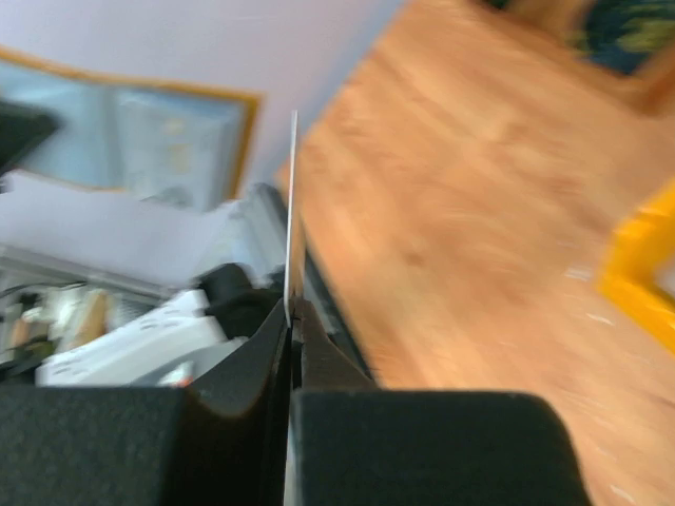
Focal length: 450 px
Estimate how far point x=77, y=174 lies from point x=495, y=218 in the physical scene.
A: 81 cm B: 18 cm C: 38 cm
C
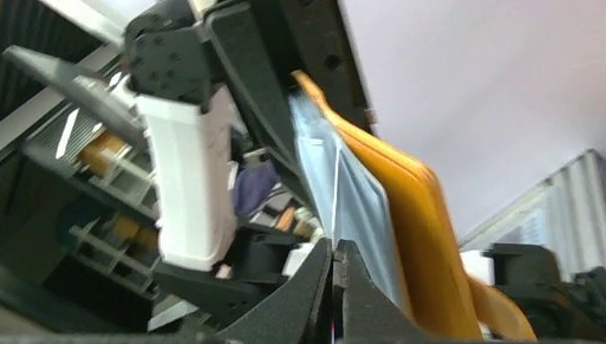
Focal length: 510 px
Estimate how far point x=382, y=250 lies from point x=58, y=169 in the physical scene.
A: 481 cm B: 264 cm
A
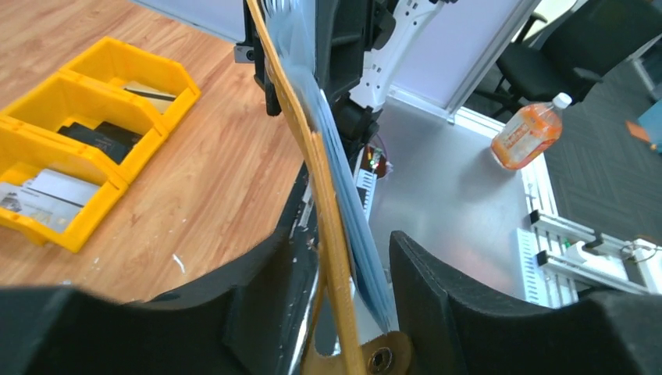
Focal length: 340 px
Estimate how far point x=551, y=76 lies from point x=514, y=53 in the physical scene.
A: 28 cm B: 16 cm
A
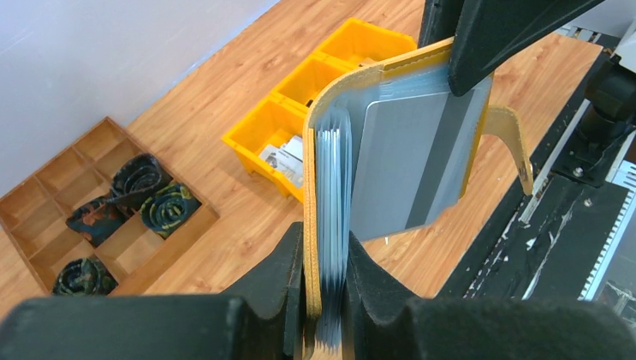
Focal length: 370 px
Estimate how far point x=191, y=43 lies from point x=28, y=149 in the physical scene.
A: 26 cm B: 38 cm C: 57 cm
B
